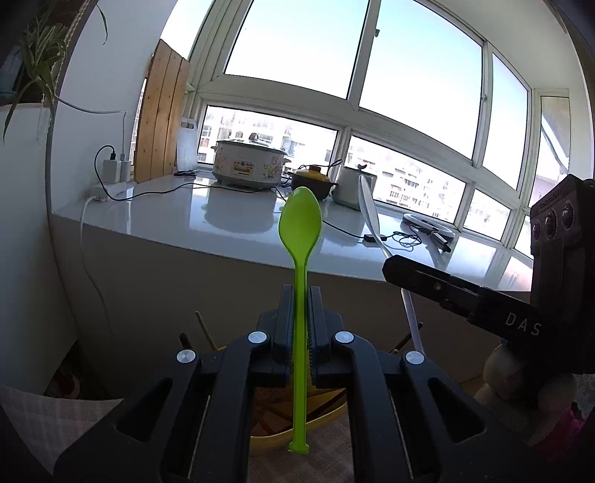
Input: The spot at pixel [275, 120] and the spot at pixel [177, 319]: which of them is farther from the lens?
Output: The spot at pixel [275, 120], I'd say.
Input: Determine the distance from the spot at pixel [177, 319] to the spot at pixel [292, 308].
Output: My estimate is 12.3 inches.
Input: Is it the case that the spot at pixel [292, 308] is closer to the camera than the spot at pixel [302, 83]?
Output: yep
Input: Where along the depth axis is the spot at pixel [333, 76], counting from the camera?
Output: About 34.0 inches from the camera.
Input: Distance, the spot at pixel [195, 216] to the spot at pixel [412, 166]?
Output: Looks like 42.9 inches.
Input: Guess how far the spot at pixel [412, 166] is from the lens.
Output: Looks like 42.2 inches.
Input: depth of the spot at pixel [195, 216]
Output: 16.3 inches or so.
